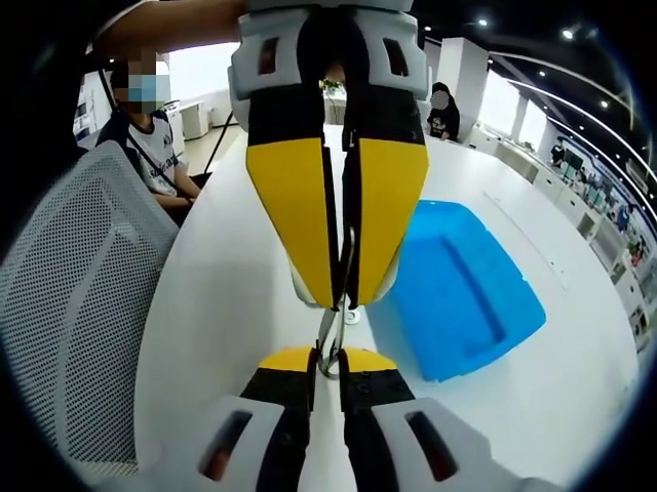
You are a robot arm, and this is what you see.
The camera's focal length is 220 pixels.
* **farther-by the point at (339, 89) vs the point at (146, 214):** 2.206 meters
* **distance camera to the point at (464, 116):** 1.666 meters
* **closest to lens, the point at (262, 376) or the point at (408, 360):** the point at (262, 376)
